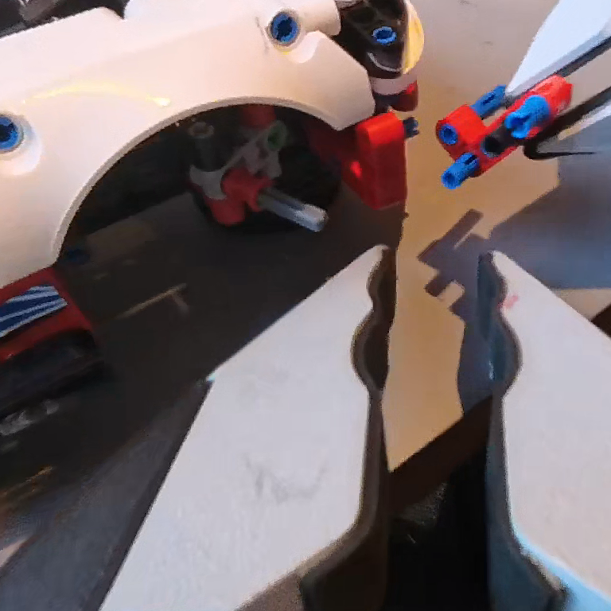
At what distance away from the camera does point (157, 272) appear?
183 millimetres

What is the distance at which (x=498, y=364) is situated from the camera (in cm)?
10.1

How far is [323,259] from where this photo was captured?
0.176 m

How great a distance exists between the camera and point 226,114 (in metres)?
0.141

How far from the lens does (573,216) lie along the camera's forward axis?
172mm

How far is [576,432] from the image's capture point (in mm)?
79
